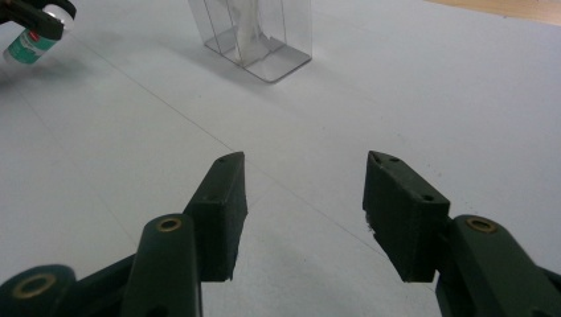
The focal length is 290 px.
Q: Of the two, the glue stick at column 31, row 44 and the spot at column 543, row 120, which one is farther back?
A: the glue stick at column 31, row 44
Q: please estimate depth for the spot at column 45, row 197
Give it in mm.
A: 217 mm
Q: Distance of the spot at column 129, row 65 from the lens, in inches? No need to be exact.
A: 13 in
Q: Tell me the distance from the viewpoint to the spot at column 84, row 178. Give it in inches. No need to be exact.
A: 9 in
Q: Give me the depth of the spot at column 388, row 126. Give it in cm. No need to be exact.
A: 22 cm
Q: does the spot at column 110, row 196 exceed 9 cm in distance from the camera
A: yes
